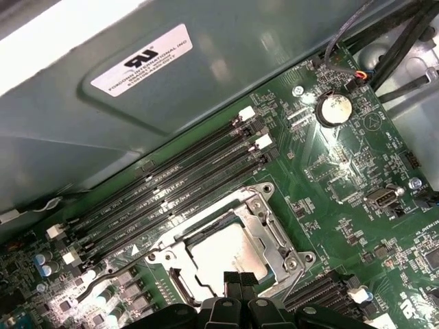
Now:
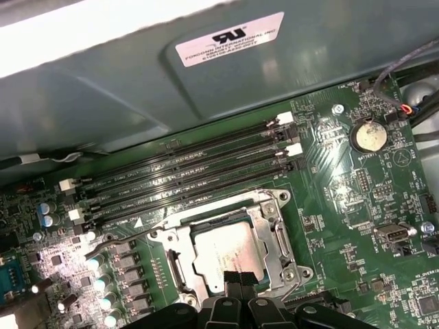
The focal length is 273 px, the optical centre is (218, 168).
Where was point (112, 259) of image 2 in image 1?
[119, 291]
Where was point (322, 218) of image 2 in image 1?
[310, 200]
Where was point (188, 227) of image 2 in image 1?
[182, 242]
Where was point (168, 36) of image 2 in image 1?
[74, 77]
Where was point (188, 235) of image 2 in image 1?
[185, 249]
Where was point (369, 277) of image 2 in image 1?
[371, 246]
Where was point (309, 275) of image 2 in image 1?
[312, 259]
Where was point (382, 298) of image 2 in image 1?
[389, 263]
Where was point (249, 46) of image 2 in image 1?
[169, 61]
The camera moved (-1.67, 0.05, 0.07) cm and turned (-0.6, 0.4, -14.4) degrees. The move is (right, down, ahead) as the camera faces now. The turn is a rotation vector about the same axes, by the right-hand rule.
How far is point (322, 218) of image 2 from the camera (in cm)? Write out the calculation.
Match in image 1: (310, 200)
Lens distortion: small
Corrected for the turn = (310, 200) rotated by (0.6, -0.4, 14.4) degrees = (297, 219)
Parallax in x = 297 - 322 = -25 px
Pixels from centre = 297 - 218 = 79 px
Depth = (focal length * move right - pixels from centre * move ahead) / parallax = (273 * (-1.67) - 79 * 0.07) / (-25) = (-455.91 - 5.53) / (-25) = -461.44 / (-25) = 18.5 cm
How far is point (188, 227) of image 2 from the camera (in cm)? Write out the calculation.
Match in image 1: (182, 242)
Lens distortion: small
Corrected for the turn = (182, 242) rotated by (0.6, -0.4, 14.4) degrees = (163, 228)
Parallax in x = 163 - 188 = -25 px
Pixels from centre = 163 - 218 = -55 px
Depth = (focal length * move right - pixels from centre * move ahead) / parallax = (273 * (-1.67) - (-55) * 0.07) / (-25) = (-455.91 - (-3.85)) / (-25) = -452.06 / (-25) = 18.1 cm
